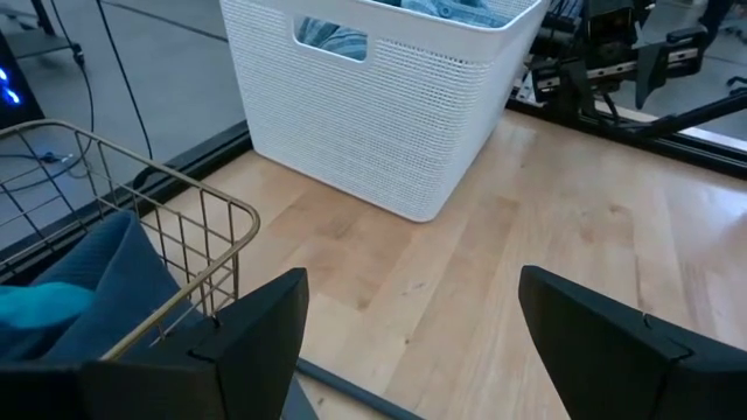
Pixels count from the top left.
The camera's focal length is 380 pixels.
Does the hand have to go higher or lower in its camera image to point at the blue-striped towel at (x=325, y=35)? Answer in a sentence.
Move up in the image.

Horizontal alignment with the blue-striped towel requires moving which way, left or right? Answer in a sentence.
It's left for the blue-striped towel.

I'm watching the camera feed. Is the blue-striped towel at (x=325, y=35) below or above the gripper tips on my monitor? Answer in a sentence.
The blue-striped towel at (x=325, y=35) appears above the gripper tips in the picture.

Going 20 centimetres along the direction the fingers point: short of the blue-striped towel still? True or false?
true

